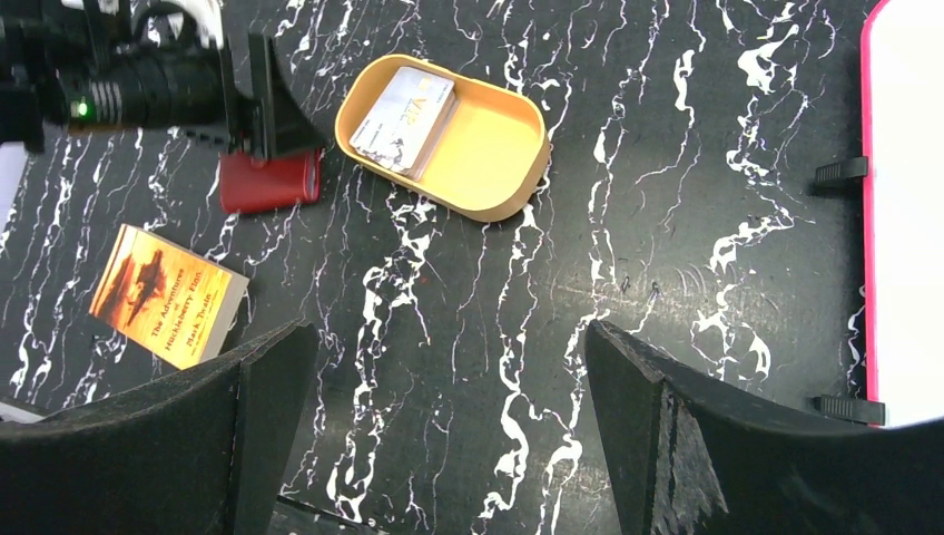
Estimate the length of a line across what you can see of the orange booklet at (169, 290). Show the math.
True size ≈ 10.7 cm
Edges: (144, 346), (188, 251)
Apparent size = √((188 - 144)² + (346 - 251)²) = 105 px
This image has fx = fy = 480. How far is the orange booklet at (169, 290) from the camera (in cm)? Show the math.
Distance = focal length · true size / apparent size = 480 · 10.7 / 105 = 48.9 cm
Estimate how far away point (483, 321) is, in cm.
39.9
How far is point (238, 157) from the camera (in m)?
0.49
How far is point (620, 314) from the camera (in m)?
0.37
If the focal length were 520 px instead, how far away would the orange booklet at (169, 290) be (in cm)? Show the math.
Distance = focal length · true size / apparent size = 520 · 10.7 / 105 = 53.0 cm
